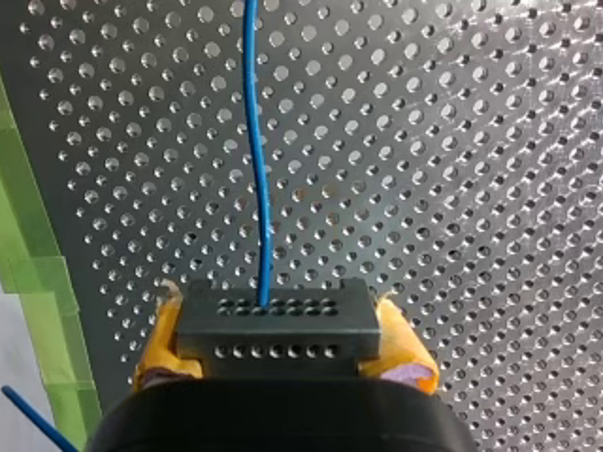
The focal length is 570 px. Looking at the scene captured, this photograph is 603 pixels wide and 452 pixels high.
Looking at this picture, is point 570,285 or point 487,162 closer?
point 487,162

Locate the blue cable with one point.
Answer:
[257, 142]

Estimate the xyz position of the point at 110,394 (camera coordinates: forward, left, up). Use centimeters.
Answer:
(43.8, 15.1, -13.3)

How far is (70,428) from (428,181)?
0.34m

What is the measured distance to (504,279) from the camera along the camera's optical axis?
0.41m

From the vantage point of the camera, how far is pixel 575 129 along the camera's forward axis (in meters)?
0.38

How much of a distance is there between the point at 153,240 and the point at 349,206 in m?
0.14

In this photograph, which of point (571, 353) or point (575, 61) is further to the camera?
point (571, 353)

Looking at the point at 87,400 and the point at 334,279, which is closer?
the point at 334,279

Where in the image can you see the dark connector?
[276, 330]

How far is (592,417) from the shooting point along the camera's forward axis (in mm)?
458

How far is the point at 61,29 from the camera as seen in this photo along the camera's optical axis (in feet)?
1.12

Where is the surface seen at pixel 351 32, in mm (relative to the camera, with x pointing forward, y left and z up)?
(349, -30, 116)

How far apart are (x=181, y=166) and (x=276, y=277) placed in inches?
4.06

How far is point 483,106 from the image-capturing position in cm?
36.7

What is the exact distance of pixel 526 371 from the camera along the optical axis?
44.1 cm

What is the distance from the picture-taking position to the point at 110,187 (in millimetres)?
377

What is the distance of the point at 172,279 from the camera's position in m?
0.40

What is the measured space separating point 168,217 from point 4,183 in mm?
112
